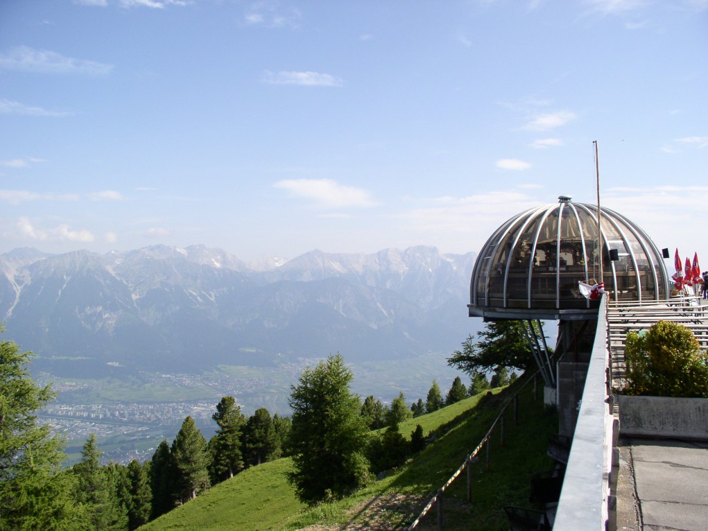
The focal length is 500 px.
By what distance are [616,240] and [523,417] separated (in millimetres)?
10014

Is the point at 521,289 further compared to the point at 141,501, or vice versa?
the point at 141,501

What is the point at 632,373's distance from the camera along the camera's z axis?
353 inches

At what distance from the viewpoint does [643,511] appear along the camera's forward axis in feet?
17.0

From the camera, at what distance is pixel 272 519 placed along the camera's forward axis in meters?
28.5

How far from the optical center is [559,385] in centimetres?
1646

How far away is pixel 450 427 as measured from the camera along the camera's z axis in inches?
1524

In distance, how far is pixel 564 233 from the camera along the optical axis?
820 inches

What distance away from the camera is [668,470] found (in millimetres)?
6479

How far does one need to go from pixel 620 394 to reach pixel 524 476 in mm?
8867

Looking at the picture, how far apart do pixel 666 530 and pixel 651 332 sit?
512cm

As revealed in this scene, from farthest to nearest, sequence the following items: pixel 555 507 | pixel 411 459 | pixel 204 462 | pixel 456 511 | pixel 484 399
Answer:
pixel 204 462 > pixel 484 399 > pixel 411 459 > pixel 456 511 > pixel 555 507

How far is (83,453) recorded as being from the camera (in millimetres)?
59350

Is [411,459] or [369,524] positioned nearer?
[369,524]

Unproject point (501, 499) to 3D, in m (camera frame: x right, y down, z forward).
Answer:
(4.35, 6.89, 14.64)

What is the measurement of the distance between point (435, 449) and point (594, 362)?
81.8 feet

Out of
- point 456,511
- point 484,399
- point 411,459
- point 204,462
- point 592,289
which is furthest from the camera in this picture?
point 204,462

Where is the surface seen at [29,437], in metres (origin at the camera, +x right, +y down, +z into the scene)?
(-12.50, 6.64, 19.15)

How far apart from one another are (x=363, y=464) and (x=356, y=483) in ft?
3.57

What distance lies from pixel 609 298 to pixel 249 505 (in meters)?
32.3

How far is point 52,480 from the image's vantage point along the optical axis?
19.1 metres

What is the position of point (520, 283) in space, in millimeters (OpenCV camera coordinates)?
(6947, 771, 20754)

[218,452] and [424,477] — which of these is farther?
[218,452]
